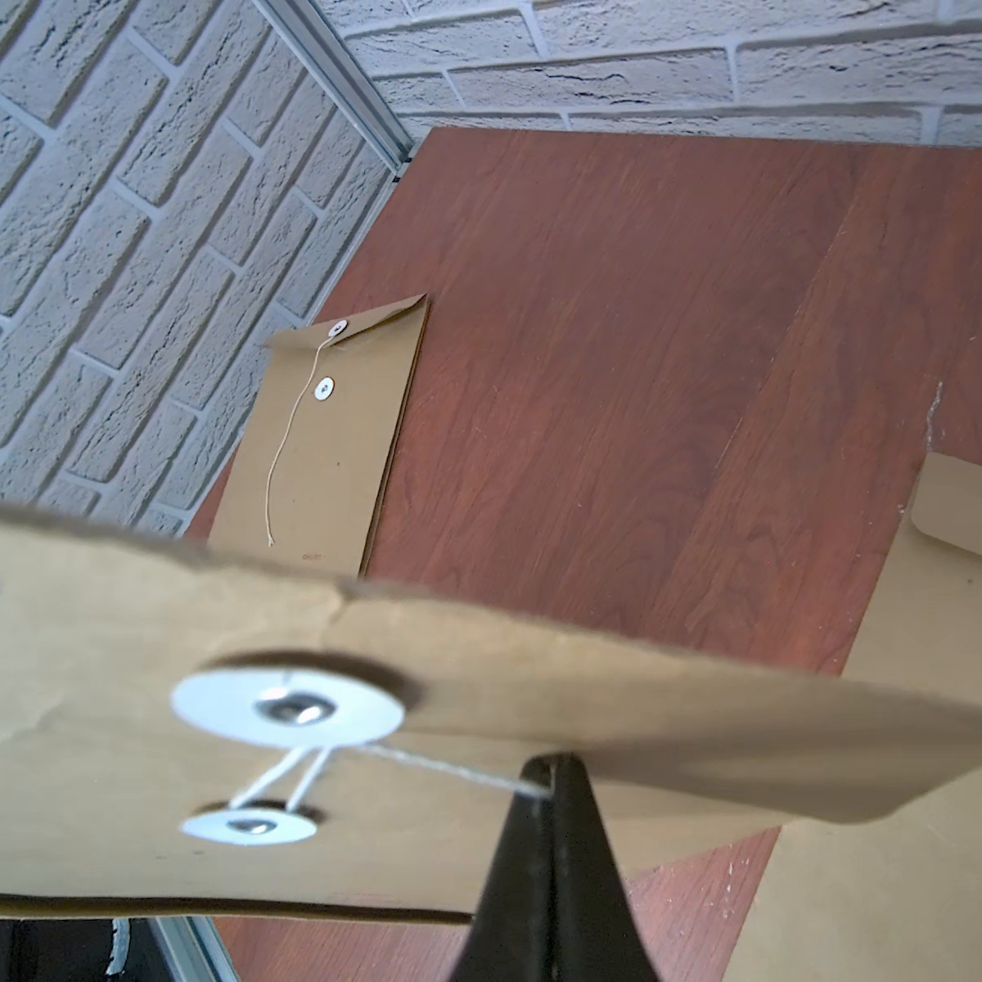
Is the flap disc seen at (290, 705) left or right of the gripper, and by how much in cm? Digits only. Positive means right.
-3.5

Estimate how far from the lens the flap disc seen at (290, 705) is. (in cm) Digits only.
7.0

